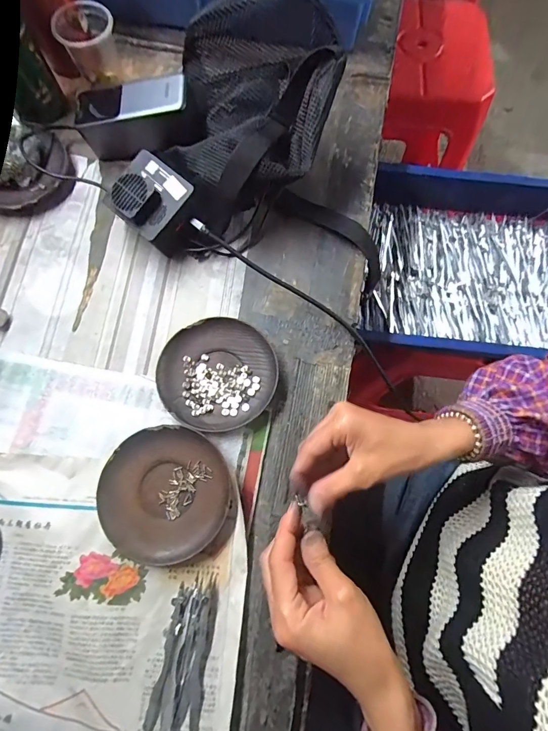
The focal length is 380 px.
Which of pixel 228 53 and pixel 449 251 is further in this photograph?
pixel 449 251

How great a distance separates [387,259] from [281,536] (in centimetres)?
44.2

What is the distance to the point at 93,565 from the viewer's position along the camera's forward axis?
0.334 metres

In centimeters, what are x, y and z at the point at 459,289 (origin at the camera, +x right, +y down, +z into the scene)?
(27.4, -11.1, 55.7)

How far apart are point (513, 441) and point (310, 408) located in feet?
0.578

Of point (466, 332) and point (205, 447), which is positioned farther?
point (466, 332)

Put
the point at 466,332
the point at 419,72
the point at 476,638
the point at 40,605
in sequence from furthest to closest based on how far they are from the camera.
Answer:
the point at 419,72 → the point at 466,332 → the point at 40,605 → the point at 476,638

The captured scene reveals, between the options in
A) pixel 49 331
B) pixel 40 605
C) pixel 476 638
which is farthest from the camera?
pixel 49 331

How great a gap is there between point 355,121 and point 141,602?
576 mm

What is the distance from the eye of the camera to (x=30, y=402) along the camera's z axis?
37.6cm

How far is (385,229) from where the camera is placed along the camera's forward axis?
573 mm

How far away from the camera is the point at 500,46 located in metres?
1.317

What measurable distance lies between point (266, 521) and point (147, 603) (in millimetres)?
123

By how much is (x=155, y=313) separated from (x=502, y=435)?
0.351m

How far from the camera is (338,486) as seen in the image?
11.64 inches

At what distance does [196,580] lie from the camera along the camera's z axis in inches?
13.18

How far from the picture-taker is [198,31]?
0.410 metres

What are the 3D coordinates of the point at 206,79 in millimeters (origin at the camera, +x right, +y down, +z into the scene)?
(-78, -329, 435)

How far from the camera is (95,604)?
32.4cm

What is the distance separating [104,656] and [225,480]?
0.171m

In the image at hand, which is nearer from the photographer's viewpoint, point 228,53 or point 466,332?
point 228,53

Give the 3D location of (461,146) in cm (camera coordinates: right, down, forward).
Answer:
(40.6, -47.4, 82.0)

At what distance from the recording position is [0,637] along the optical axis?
320mm
